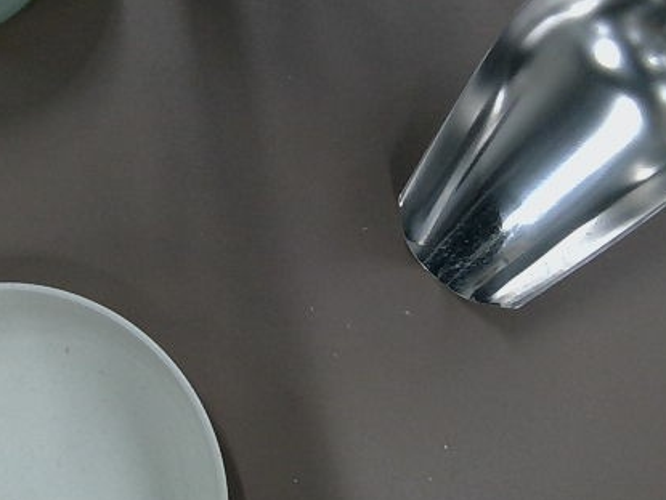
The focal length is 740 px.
Find the depth of the plate at (16, 486). (Unit: inches) -> 13.5 inches.
How far is the plate at (16, 486) to the metal scoop at (568, 132)? (Unit: inches) -> 11.6 inches.
Report the depth value at the spot at (405, 385). (Unit: inches) -> 13.1 inches.
Camera-to-metal scoop at (568, 132) range? (Unit: inches) -> 12.1 inches.
How far does the camera sit from the spot at (429, 484)? (Unit: inches) -> 13.0 inches.
depth of the spot at (135, 358)
(Unit: inches) -> 13.1 inches.
Say the depth of the spot at (53, 358). (Unit: inches) -> 13.5 inches.
